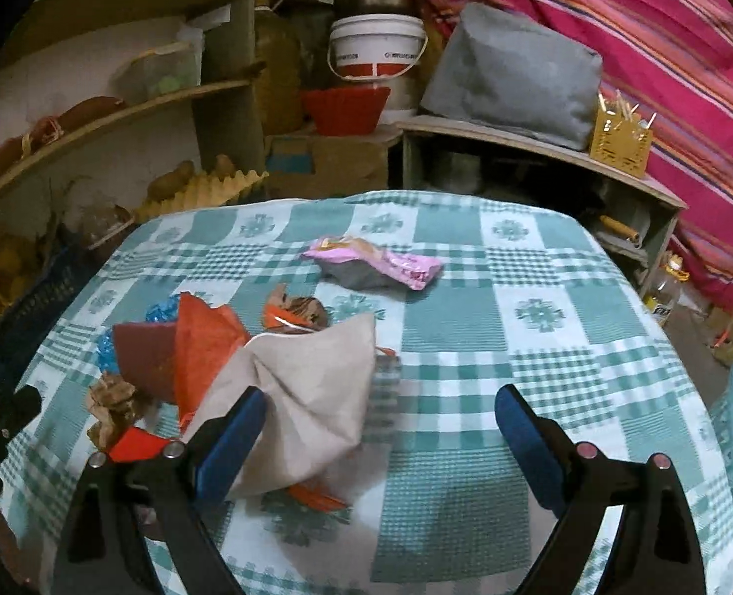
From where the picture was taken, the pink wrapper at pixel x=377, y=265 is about 23.6 cm away.
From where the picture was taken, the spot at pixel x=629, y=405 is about 15.2 cm away.
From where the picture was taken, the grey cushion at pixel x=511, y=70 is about 52.9 cm away.
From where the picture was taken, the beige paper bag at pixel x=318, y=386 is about 12.9 cm away.
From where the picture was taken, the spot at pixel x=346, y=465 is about 15.1 cm away.
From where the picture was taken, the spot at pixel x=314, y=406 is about 12.5 cm away.
